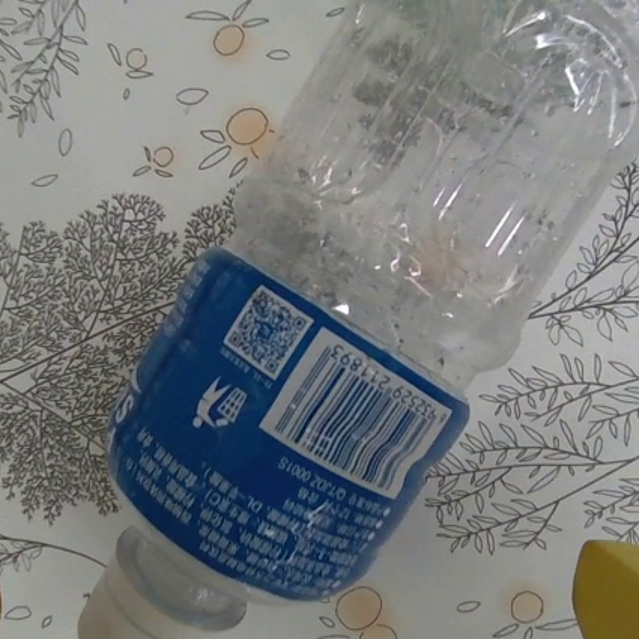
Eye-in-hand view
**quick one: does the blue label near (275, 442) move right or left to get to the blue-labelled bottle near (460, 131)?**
Right.

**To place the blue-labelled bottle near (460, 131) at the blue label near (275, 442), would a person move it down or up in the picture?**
Down.

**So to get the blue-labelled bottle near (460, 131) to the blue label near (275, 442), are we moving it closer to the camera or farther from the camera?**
Closer.

